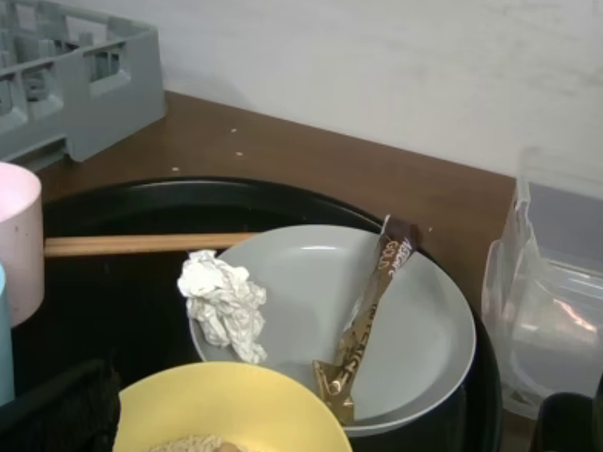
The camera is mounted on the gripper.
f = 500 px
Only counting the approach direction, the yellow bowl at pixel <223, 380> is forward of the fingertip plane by 4.4 in.
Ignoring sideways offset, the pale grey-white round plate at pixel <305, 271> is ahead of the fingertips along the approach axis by 10.1 in.
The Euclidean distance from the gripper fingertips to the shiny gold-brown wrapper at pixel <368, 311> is 9.2 in.
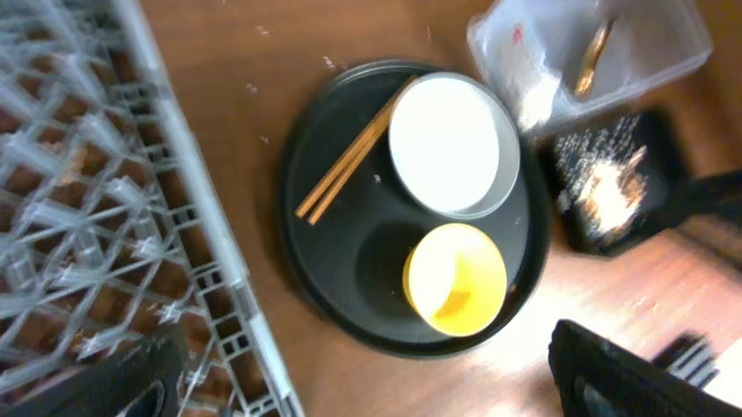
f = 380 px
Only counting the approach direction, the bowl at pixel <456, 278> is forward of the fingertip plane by 12.2 in.
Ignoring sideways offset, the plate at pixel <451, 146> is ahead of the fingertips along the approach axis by 16.2 in.
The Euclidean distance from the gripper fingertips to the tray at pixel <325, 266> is 12.9 in.
